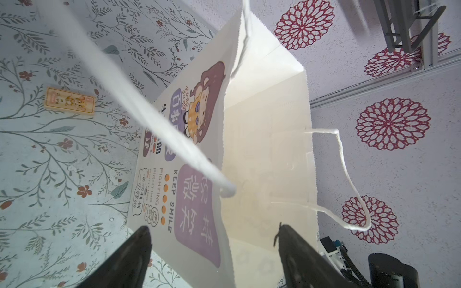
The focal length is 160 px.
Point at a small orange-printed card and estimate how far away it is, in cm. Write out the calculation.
Pixel: (61, 100)
Opposite edges: (68, 111), (72, 92)
Apparent size = √((72 − 68)² + (111 − 92)²) = 19 px
True size ≈ 3.1 cm
Distance = focal length × true size / apparent size = 160 × 3.1 / 19 = 26.1 cm
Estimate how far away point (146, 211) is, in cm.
22.6
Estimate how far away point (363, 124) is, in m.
0.73
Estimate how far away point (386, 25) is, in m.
0.38
